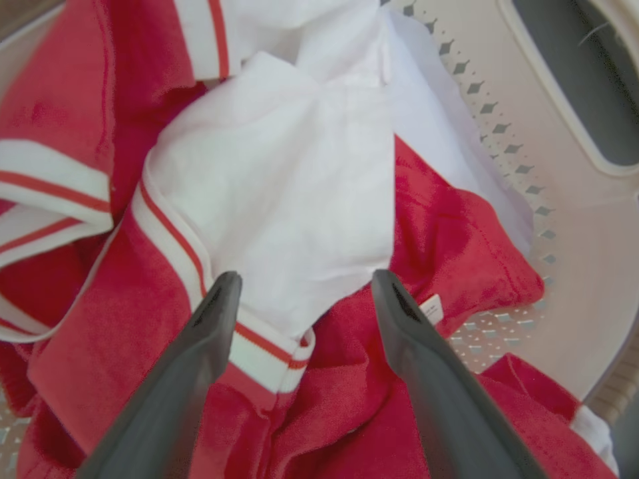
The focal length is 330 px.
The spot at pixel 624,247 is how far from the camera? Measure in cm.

roughly 14.2 cm

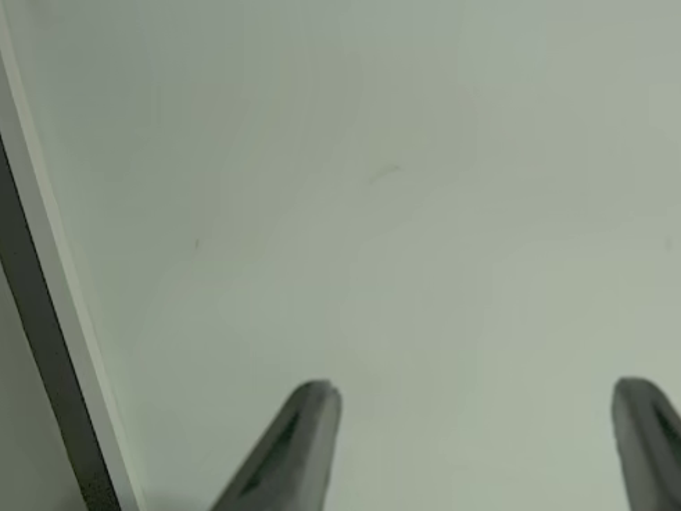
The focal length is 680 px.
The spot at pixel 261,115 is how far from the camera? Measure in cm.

roughly 59.6 cm

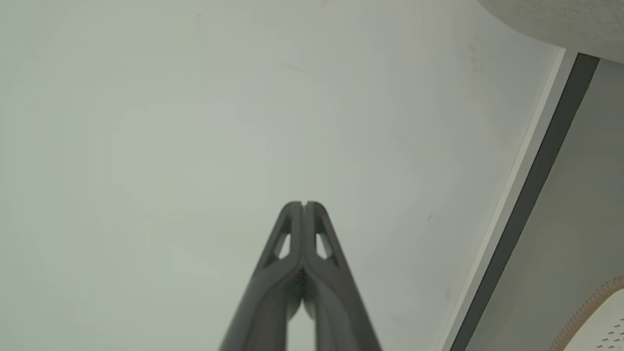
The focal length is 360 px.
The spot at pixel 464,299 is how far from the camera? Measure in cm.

roughly 77.1 cm

